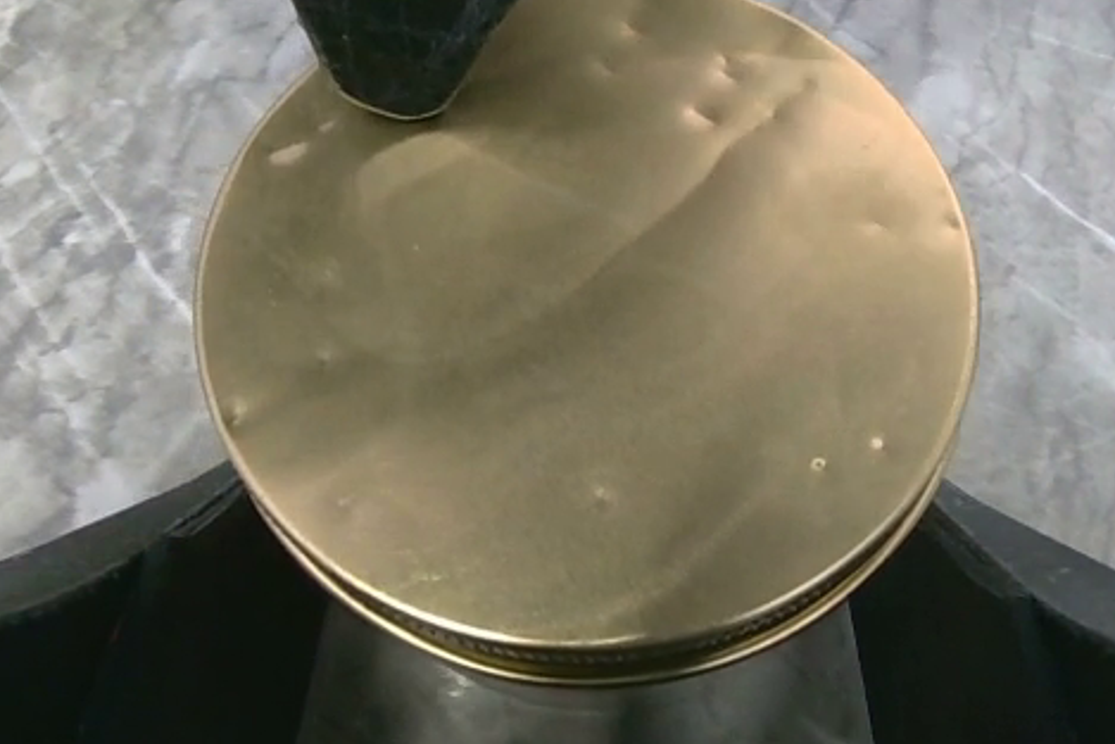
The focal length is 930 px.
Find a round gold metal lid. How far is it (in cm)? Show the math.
Pixel: (586, 360)
Edge pixels: (248, 484), (949, 183)
Apparent span = √((949 − 248)² + (484 − 183)²) = 763 px
Actual span ≈ 7.8 cm
Distance from the camera = focal length × actual span ÷ apparent span = 930 × 7.8 ÷ 763 = 9.5 cm
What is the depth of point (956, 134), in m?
0.198
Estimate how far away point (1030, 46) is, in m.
0.213
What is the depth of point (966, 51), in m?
0.210
